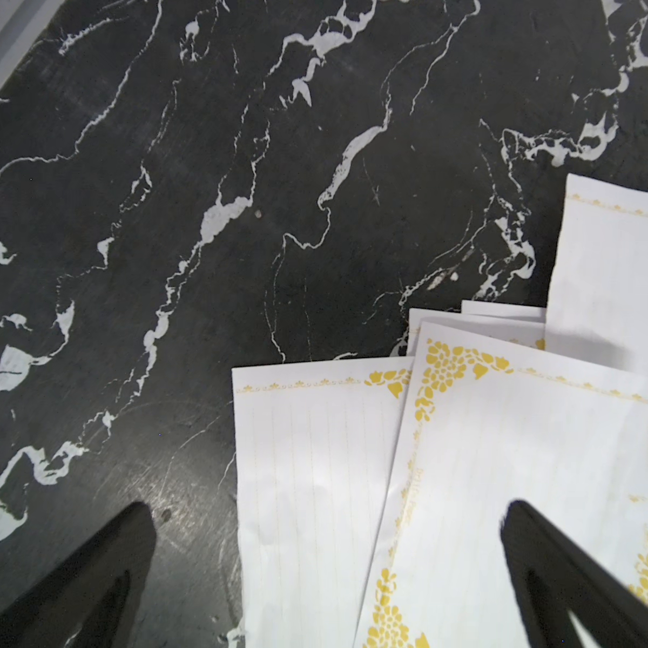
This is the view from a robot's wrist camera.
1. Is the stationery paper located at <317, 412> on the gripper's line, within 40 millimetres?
yes
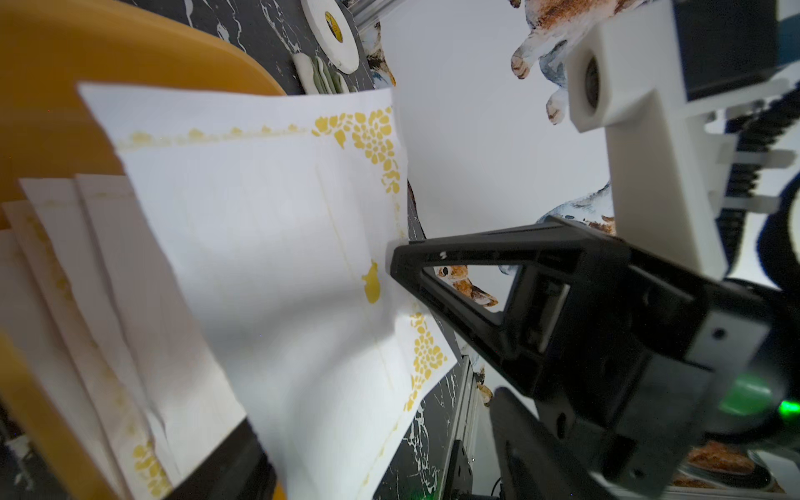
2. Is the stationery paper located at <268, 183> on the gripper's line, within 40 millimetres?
no
